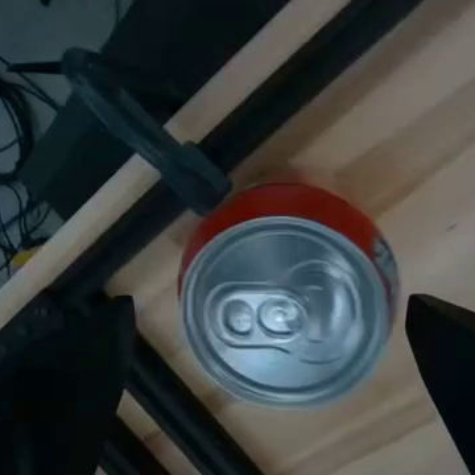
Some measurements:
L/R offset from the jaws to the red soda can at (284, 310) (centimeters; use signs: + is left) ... -0.5
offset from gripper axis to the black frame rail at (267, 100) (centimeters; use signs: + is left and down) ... (-0.8, -4.9)
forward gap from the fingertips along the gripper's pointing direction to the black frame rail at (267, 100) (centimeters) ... 11.2
